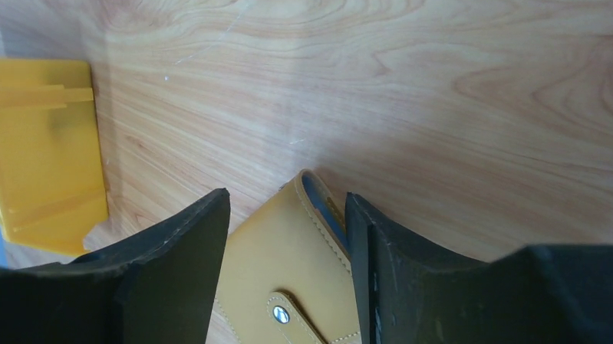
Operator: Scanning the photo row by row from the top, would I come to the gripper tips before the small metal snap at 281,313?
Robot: yes
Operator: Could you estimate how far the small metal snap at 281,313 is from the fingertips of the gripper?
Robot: 2.5 inches
